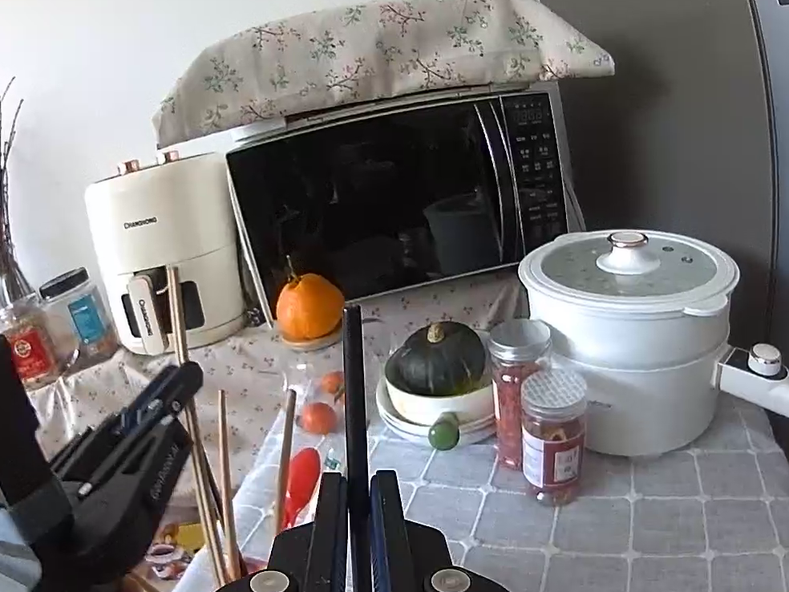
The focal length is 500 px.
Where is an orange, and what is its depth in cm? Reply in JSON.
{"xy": [307, 309], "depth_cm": 54.3}
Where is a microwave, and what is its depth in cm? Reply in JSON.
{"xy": [397, 197], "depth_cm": 62.2}
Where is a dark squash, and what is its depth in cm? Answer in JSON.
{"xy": [434, 361], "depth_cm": 52.9}
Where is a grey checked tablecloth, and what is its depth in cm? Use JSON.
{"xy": [638, 557], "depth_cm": 34.4}
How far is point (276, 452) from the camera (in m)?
0.608
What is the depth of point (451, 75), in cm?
53.2
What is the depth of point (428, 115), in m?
0.573
